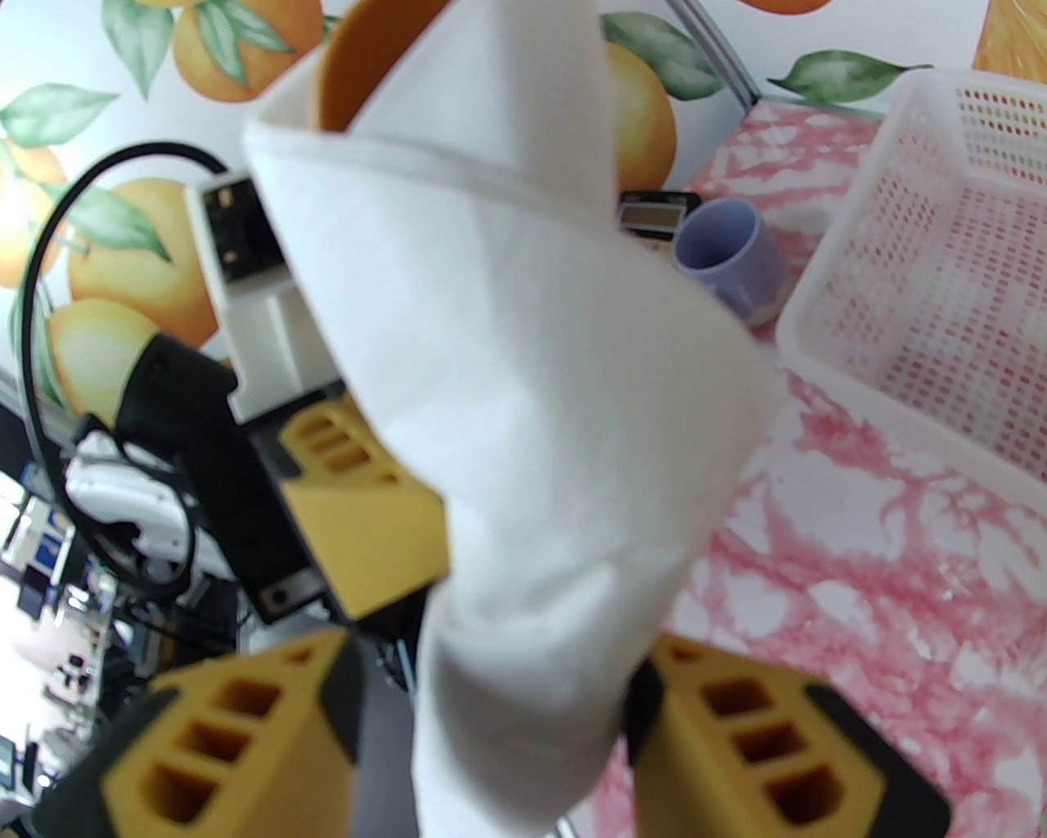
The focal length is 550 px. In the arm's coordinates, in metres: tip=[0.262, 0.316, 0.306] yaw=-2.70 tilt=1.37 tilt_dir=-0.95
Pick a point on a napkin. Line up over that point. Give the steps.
Napkin: at (583, 406)
Spot straight below the gripper: (504, 666)
Error right in the image ~ 0.042 m
Error up in the image ~ 0.012 m
Image right, in the arm's axes = (cos(yaw), sin(yaw)) = (cos(-2.70), sin(-2.70)) = (-0.904, -0.427)
Image up, in the arm's axes = (-sin(yaw), cos(yaw)) = (0.427, -0.904)
Move = error right * image right + error up * image up = 0.042 * (-0.904, -0.427) + 0.012 * (0.427, -0.904) = (-0.033, -0.029) m
Goal = tip + move = (0.262, 0.316) + (-0.033, -0.029) = (0.229, 0.287) m
Distance to move = sqrt((-0.033)**2 + (-0.029)**2) = 0.044 m
Already lined up (within 0.02 m)? 0.044 >= 0.02, so no
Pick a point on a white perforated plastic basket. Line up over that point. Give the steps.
White perforated plastic basket: at (914, 313)
Spot straight below the gripper: (504, 666)
Error right in the image ~ 0.194 m
Error up in the image ~ 0.250 m
Image right, in the arm's axes = (cos(yaw), sin(yaw)) = (cos(-2.70), sin(-2.70)) = (-0.904, -0.427)
Image up, in the arm's axes = (-sin(yaw), cos(yaw)) = (0.427, -0.904)
Move = error right * image right + error up * image up = 0.194 * (-0.904, -0.427) + 0.250 * (0.427, -0.904) = (-0.069, -0.309) m
Goal = tip + move = (0.262, 0.316) + (-0.069, -0.309) = (0.193, 0.007) m
Distance to move = sqrt((-0.069)**2 + (-0.309)**2) = 0.317 m
Already lined up (within 0.02 m)? 0.317 >= 0.02, so no
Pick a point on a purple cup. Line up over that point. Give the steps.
Purple cup: at (754, 268)
Spot straight below the gripper: (504, 666)
Error right in the image ~ 0.090 m
Error up in the image ~ 0.328 m
Image right, in the arm's axes = (cos(yaw), sin(yaw)) = (cos(-2.70), sin(-2.70)) = (-0.904, -0.427)
Image up, in the arm's axes = (-sin(yaw), cos(yaw)) = (0.427, -0.904)
Move = error right * image right + error up * image up = 0.090 * (-0.904, -0.427) + 0.328 * (0.427, -0.904) = (0.059, -0.335) m
Goal = tip + move = (0.262, 0.316) + (0.059, -0.335) = (0.321, -0.019) m
Distance to move = sqrt(0.059**2 + (-0.335)**2) = 0.340 m
Already lined up (within 0.02 m)? 0.340 >= 0.02, so no
